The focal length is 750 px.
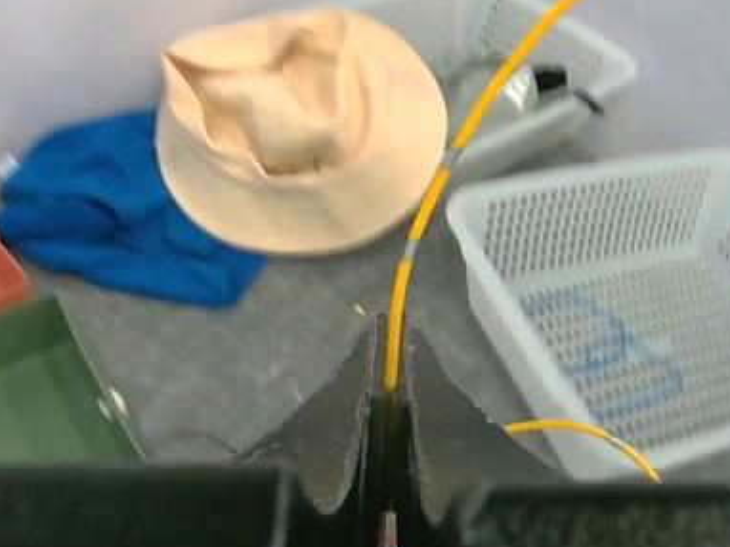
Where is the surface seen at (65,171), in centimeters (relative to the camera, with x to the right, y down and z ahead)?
(-26.6, -9.2, 67.5)

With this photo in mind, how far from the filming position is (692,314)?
694mm

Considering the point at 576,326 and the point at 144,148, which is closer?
the point at 576,326

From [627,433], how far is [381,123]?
1.043ft

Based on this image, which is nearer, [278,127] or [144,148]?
[278,127]

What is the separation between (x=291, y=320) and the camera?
63.4 cm

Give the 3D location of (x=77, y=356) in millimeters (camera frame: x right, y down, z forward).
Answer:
(-206, 59, 550)

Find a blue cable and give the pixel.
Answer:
(601, 345)

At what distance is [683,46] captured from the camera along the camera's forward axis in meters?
0.762

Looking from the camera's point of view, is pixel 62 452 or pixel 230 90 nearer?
pixel 62 452

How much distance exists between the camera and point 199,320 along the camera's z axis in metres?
0.621

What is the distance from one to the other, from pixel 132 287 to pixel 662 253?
1.638 ft

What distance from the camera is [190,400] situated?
568 millimetres

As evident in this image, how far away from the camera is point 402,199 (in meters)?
0.626

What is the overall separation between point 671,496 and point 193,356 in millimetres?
584

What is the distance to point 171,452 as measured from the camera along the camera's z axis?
0.539 meters

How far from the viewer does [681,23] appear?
755 mm

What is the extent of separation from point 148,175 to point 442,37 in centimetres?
42.2
